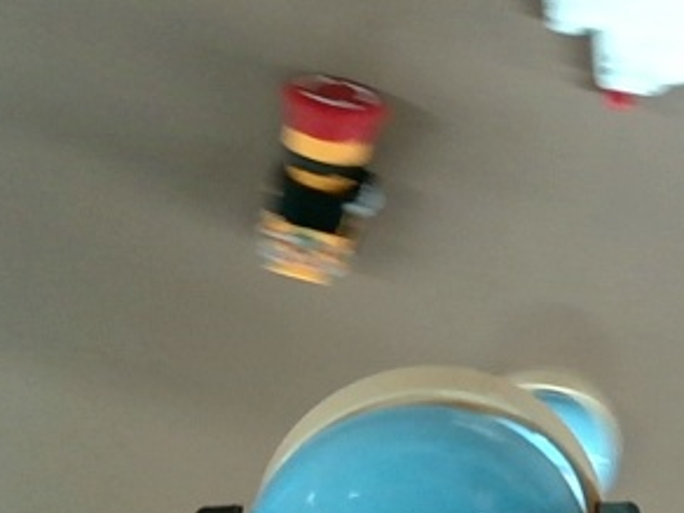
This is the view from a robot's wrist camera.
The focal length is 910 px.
How far off is the red-capped push button from whoever took this picture, in m? A rough figure will do. Answer: 0.35 m.
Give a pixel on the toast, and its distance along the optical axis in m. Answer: No toast in view, so I can't say.
